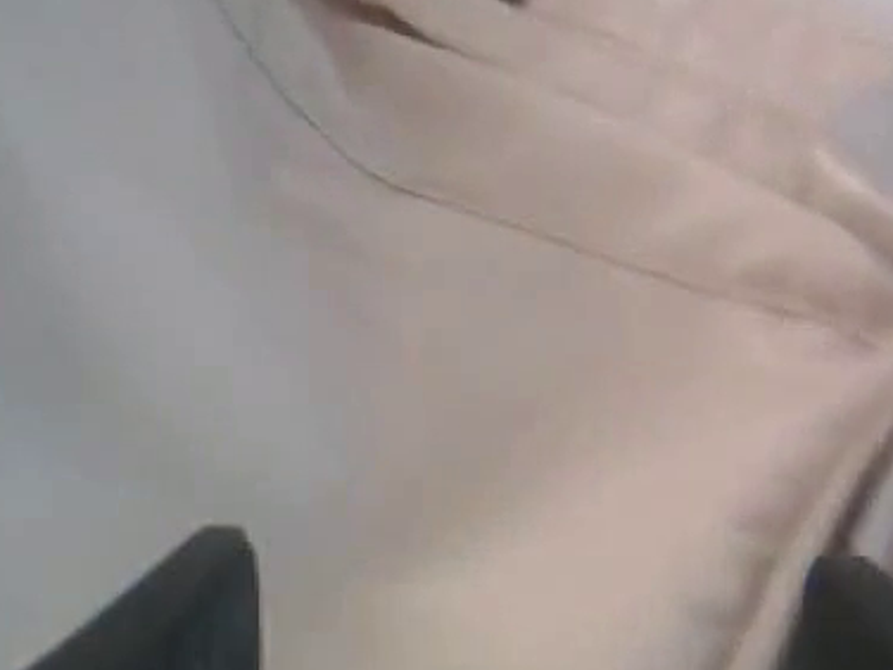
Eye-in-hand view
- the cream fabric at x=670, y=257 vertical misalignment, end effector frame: 0.035 m down.
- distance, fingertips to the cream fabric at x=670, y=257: 0.242 m.
